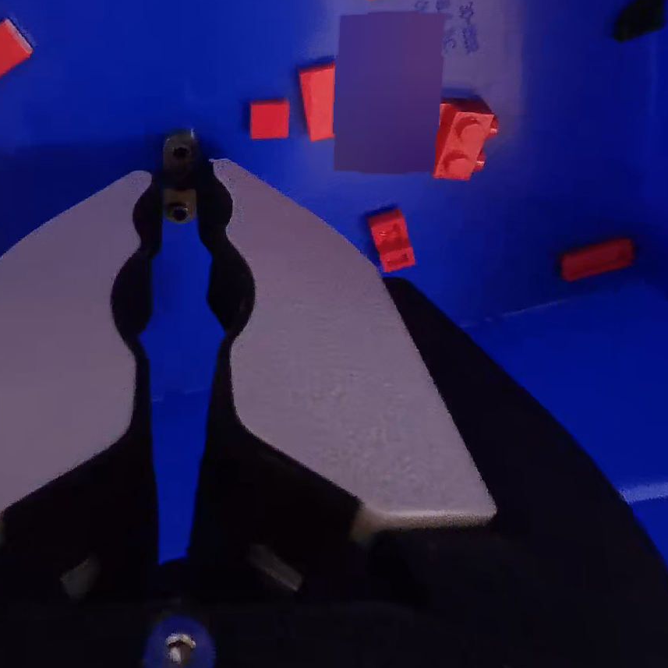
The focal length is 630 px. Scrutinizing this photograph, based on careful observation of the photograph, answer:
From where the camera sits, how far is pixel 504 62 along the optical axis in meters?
0.131

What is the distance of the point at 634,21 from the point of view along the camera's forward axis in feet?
0.417

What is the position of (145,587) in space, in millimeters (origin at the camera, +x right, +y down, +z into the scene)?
(-46, 57, 152)

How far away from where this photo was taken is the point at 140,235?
0.325 ft

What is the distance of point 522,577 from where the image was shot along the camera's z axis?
69 millimetres

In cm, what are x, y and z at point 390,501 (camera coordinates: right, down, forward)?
(0.5, 1.6, 7.2)

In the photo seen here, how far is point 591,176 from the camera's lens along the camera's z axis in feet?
0.514

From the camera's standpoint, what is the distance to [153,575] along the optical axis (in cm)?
15.4

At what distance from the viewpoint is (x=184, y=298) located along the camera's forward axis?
16.5 cm

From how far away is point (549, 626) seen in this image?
66mm

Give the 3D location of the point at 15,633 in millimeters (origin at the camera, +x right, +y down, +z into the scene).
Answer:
(-26, 24, 52)

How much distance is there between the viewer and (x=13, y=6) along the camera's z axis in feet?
0.331
